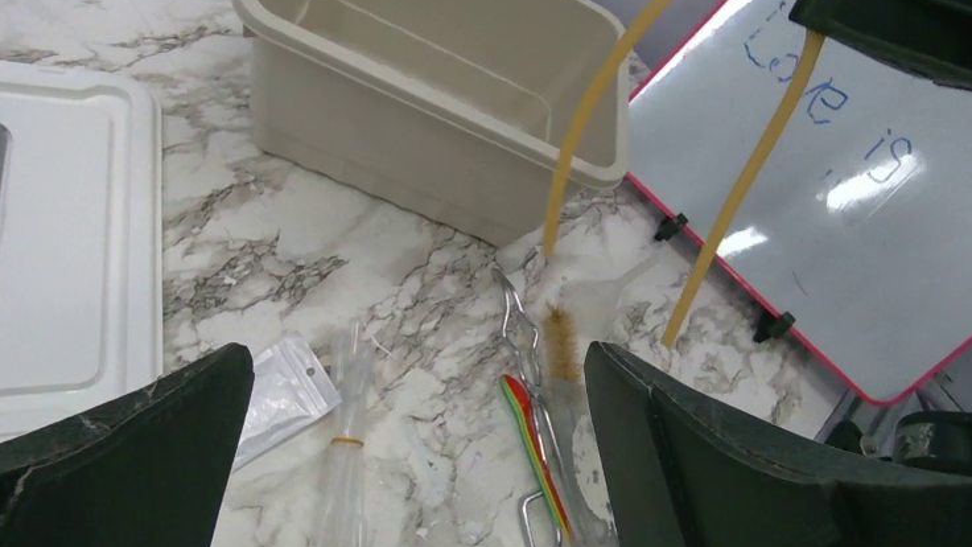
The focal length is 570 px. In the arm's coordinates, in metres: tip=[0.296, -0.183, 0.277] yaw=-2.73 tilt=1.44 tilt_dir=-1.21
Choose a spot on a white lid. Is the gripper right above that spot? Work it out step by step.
White lid: at (21, 144)
Where the gripper would land: (281, 521)
Error right in the image ~ -0.211 m
Error up in the image ~ 0.222 m
Image right, in the arm's axes = (cos(yaw), sin(yaw)) = (cos(-2.73), sin(-2.73)) = (-0.916, -0.400)
Image up, in the arm's axes = (-sin(yaw), cos(yaw)) = (0.400, -0.916)
Move = error right * image right + error up * image up = -0.211 * (-0.916, -0.400) + 0.222 * (0.400, -0.916) = (0.282, -0.119) m
Goal = tip + move = (0.296, -0.183) + (0.282, -0.119) = (0.578, -0.302) m
Distance to move = sqrt(0.282**2 + (-0.119)**2) = 0.306 m
Lined up (within 0.02 m)? 0.306 >= 0.02, so no
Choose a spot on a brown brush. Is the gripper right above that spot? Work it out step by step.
Brown brush: at (561, 356)
Where the gripper would land: (281, 521)
Error right in the image ~ 0.207 m
Error up in the image ~ 0.139 m
Image right, in the arm's axes = (cos(yaw), sin(yaw)) = (cos(-2.73), sin(-2.73)) = (-0.916, -0.400)
Image up, in the arm's axes = (-sin(yaw), cos(yaw)) = (0.400, -0.916)
Move = error right * image right + error up * image up = 0.207 * (-0.916, -0.400) + 0.139 * (0.400, -0.916) = (-0.134, -0.210) m
Goal = tip + move = (0.296, -0.183) + (-0.134, -0.210) = (0.162, -0.393) m
Distance to move = sqrt((-0.134)**2 + (-0.210)**2) = 0.249 m
Lined up (within 0.02 m)? 0.249 >= 0.02, so no
